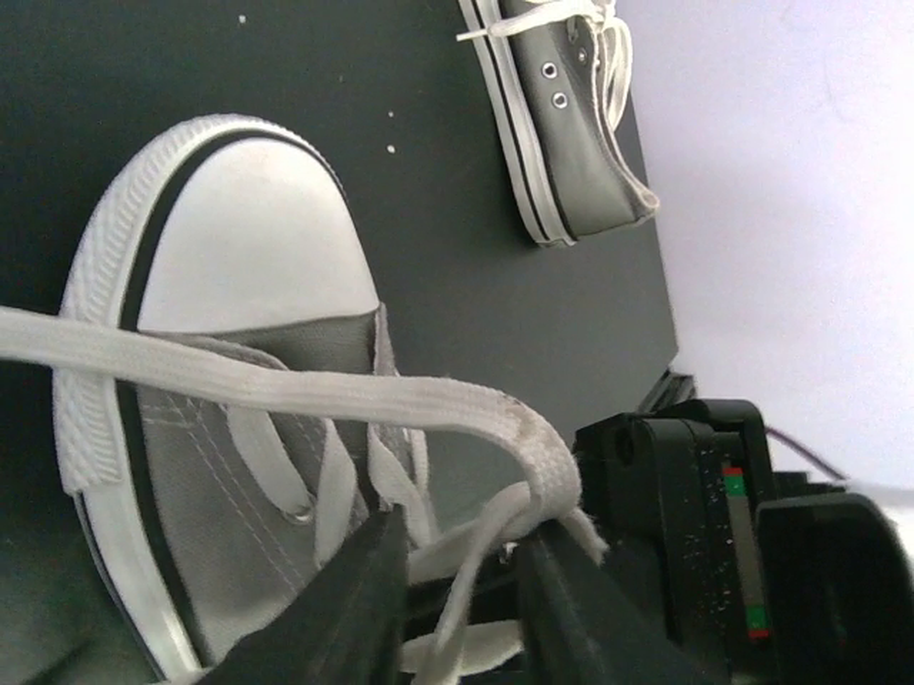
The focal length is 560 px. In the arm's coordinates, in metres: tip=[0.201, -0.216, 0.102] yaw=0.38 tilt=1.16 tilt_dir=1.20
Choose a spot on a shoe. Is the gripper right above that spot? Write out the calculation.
Shoe: pixel (553, 57)
Where the gripper would land: (228, 529)
Gap right in the image ≈ 0.159 m
Gap up in the image ≈ 0.253 m
Image right, in the arm's axes = (cos(yaw), sin(yaw)) = (cos(0.38), sin(0.38)) = (0.929, 0.371)
Image up, in the arm's axes = (-sin(yaw), cos(yaw)) = (-0.371, 0.929)
Move = gap right × image right + gap up × image up = 0.159 × (0.929, 0.371) + 0.253 × (-0.371, 0.929) = (0.054, 0.294) m
New position = tip + move = (0.201, -0.216) + (0.054, 0.294) = (0.255, 0.078) m
Distance to move = √(0.054² + 0.294²) = 0.299 m
Lined up (within 0.02 m)? 0.299 ≥ 0.02, so no
